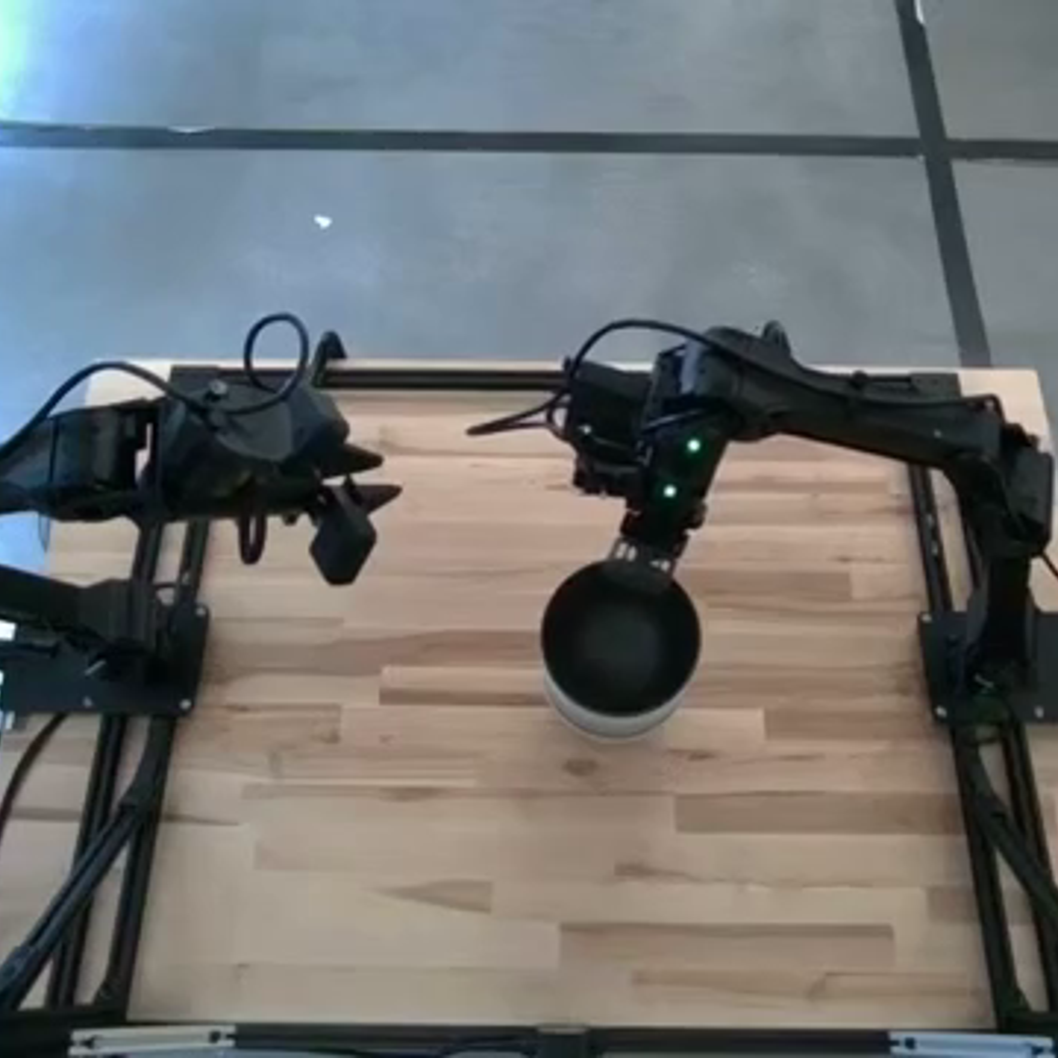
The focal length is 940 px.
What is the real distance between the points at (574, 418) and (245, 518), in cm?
26.9
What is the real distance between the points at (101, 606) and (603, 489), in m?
0.501
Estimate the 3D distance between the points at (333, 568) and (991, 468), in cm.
48.9
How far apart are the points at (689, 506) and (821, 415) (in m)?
0.159
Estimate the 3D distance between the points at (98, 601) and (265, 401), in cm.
37.3
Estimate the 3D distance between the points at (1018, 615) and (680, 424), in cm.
41.1
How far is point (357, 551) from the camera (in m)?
0.724
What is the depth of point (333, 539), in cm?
72.4
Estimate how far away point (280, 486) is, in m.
0.728
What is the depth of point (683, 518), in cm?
79.5
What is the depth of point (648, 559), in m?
0.768
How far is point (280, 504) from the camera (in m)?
0.737
